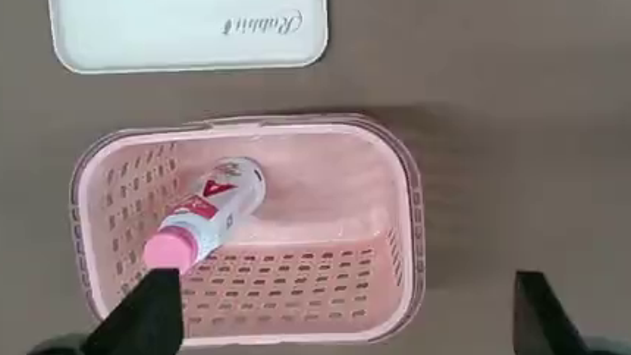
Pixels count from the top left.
The gripper tips — how far from the bottle at column 226, row 195 (cm)?
41
